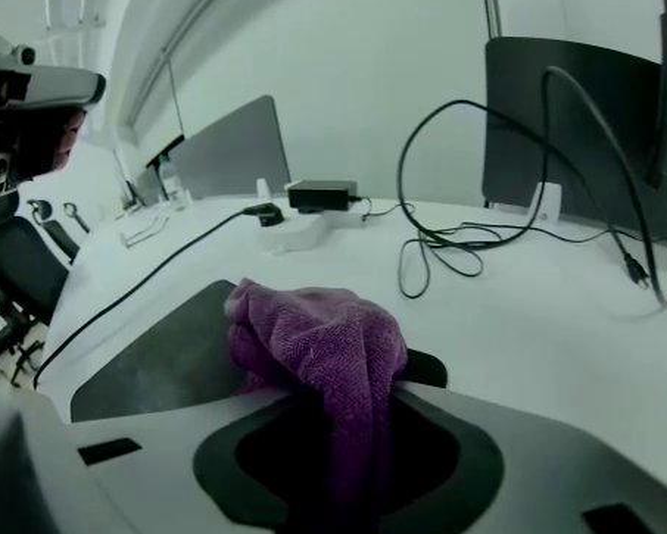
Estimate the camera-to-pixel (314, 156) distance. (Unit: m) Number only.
0.767
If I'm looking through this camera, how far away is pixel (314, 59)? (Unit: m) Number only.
0.561
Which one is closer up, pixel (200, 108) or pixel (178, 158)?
pixel (178, 158)
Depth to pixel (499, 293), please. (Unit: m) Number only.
0.159
